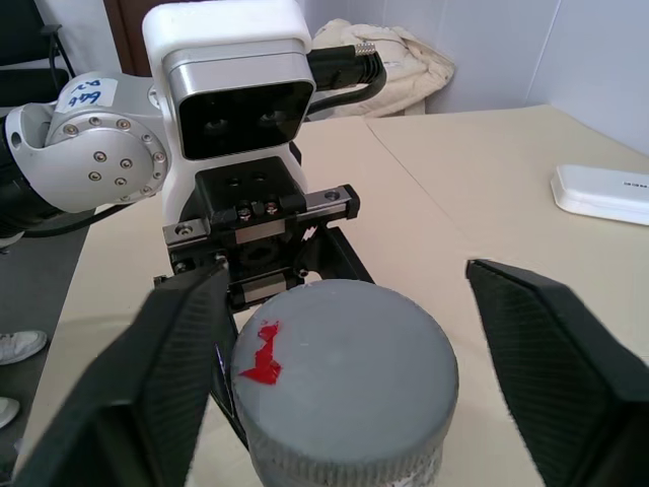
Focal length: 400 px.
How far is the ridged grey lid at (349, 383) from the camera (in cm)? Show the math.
True size: about 4.8 cm
Edges: (231, 383), (458, 383)
Apparent size = 458 - 231 = 227 px
Depth = focal length * true size / apparent size = 400 * 4.8 / 227 = 8.5 cm
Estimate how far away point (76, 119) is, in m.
0.19
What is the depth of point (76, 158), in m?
0.20
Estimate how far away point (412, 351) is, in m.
0.09
